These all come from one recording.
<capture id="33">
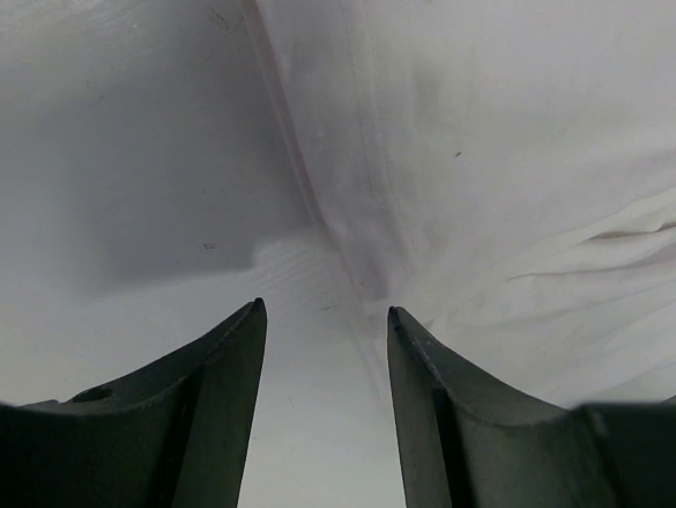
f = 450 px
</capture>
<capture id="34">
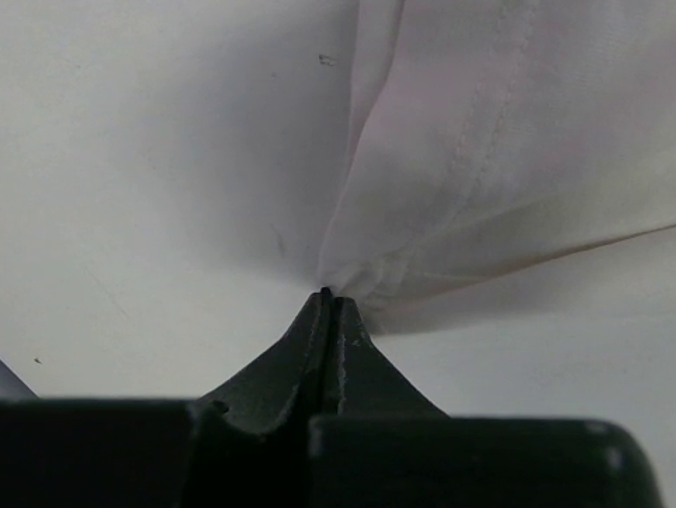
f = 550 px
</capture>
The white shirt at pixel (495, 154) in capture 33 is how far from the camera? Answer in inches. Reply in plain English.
The depth is 6.4 inches.
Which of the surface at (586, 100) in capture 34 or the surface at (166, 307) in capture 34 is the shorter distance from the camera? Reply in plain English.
Pretty sure it's the surface at (586, 100) in capture 34.
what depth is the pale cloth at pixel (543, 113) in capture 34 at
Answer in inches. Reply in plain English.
The camera is 4.5 inches from the pale cloth at pixel (543, 113) in capture 34.
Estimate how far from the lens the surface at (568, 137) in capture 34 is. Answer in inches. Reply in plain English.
About 4.6 inches from the camera.
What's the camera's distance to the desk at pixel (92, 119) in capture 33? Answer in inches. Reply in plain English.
The camera is 4.9 inches from the desk at pixel (92, 119) in capture 33.
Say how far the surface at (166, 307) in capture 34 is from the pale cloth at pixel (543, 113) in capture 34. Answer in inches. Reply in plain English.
4.8 inches or so.
